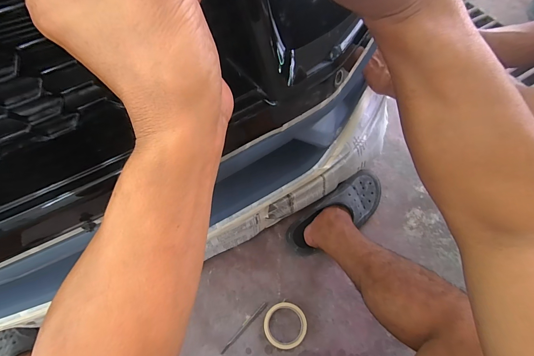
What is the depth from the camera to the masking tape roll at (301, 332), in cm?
64.2
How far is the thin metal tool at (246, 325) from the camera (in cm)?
64.7
